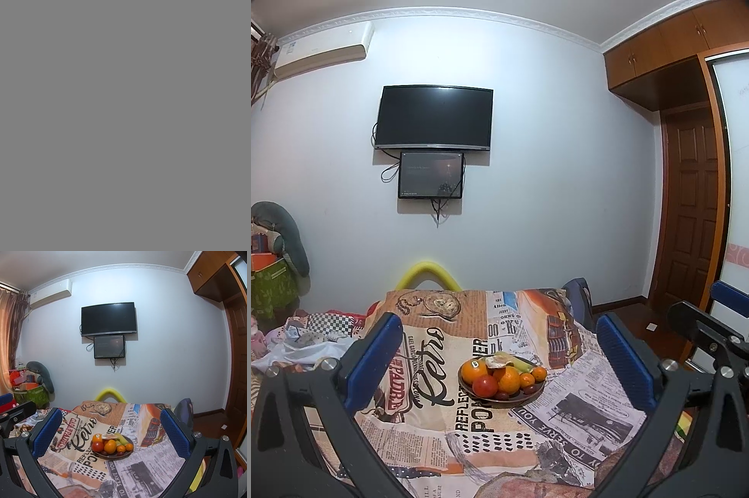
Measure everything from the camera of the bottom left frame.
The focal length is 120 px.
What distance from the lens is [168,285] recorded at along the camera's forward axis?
1.33 metres

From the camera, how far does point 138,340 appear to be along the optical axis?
1475mm

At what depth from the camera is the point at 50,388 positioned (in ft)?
4.91

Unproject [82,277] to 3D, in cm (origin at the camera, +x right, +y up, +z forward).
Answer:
(-60.0, 159.2, 133.7)

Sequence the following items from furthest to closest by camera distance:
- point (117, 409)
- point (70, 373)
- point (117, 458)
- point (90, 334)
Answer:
point (70, 373)
point (90, 334)
point (117, 409)
point (117, 458)

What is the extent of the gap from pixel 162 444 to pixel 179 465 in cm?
14.7

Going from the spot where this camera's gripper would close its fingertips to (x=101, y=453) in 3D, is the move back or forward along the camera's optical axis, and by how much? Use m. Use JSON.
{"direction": "forward", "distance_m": 0.260}

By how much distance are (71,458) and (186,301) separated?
6.984ft

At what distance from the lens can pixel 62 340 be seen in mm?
1499

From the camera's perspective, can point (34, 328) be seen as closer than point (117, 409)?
No

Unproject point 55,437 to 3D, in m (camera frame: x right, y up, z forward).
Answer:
(-0.326, -0.308, 0.445)

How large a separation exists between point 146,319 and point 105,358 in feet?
2.48

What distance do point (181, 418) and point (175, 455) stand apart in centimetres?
110.8

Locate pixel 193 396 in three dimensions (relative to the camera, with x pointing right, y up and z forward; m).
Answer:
(1.074, -0.326, 1.552)

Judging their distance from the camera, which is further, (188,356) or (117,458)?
(188,356)

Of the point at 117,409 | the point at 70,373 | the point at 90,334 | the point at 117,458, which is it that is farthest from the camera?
the point at 70,373

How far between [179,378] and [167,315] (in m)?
0.87

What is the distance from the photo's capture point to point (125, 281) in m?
1.35

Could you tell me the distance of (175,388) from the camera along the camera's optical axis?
5.056 feet

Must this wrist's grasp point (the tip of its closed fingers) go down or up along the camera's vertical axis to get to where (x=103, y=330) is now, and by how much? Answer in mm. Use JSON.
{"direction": "up", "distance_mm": 592}

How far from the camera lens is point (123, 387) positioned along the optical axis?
1.56m

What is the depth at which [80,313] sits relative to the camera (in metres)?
1.44

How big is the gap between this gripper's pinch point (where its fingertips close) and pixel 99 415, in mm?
637

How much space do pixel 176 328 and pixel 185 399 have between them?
975 mm

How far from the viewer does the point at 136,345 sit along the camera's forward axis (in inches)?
58.39

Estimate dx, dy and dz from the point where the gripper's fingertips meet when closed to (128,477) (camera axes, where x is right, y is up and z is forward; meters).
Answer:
(0.043, -0.309, 0.160)
